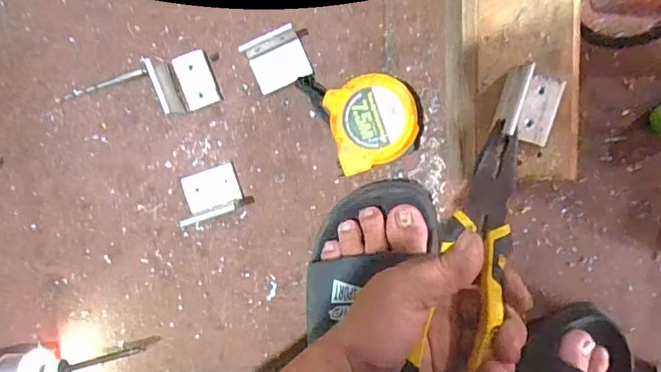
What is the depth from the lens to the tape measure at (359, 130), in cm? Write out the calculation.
Edges: (297, 87), (412, 87)
Physical size across the line of sight ~ 9.4 cm
Size in the image = 412 - 297 = 115 px
Focal length ~ 490 px
Distance from the camera = focal length * physical size / size in the image = 490 * 9.4 / 115 = 40.1 cm
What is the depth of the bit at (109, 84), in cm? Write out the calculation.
Edges: (62, 96), (147, 71)
Physical size across the line of sight ~ 7.7 cm
Size in the image = sqrt((147 - 62)**2 + (96 - 71)**2) = 89 px
Distance from the camera = focal length * physical size / size in the image = 490 * 7.7 / 89 = 42.4 cm
